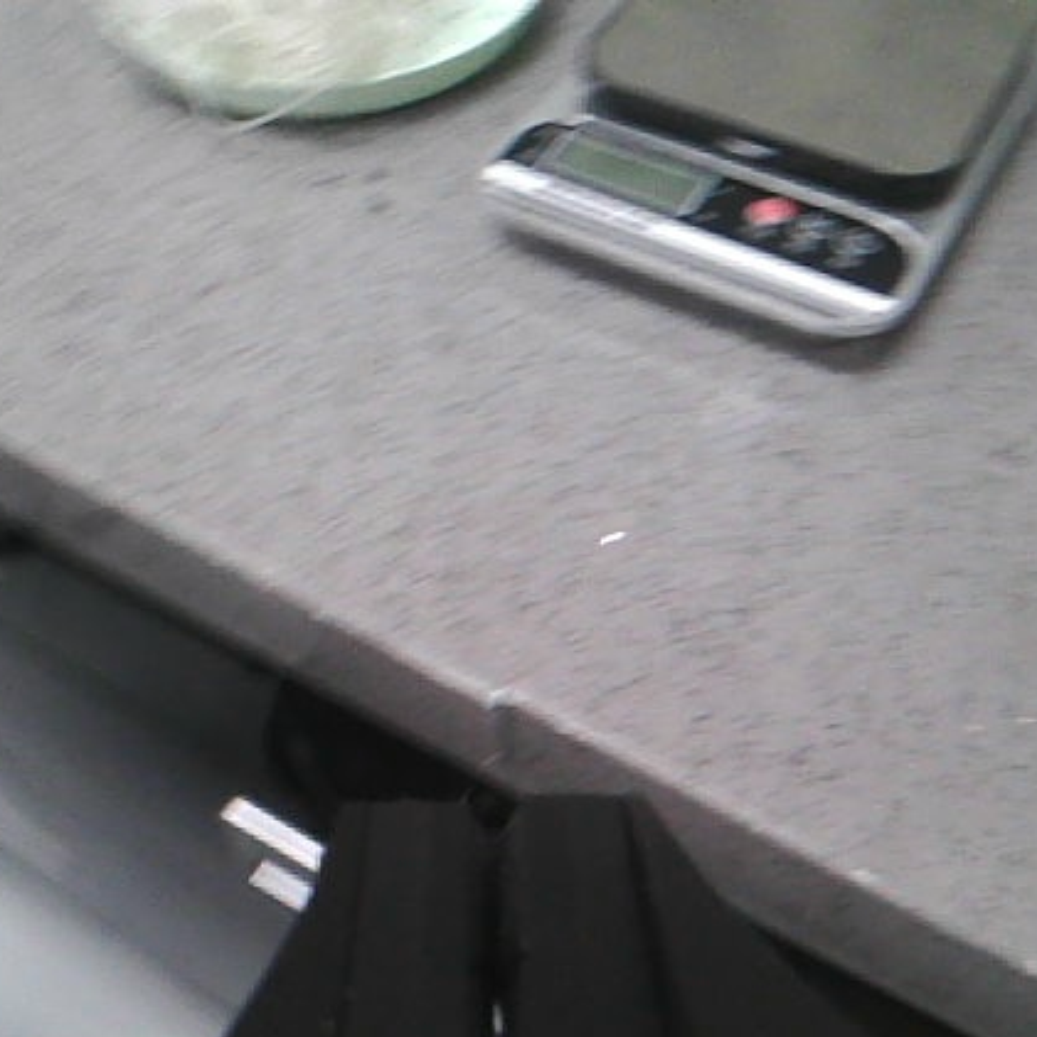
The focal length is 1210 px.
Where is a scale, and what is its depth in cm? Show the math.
Pixel: (784, 158)
Endpoints: (486, 168), (998, 168)
Apparent size = 998 − 486 = 512 px
Actual size ≈ 17.2 cm
Depth = focal length × actual size ÷ apparent size = 1210 × 17.2 ÷ 512 = 40.6 cm
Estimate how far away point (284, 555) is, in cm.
34.1
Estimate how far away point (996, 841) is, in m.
0.29
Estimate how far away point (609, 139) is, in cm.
41.5
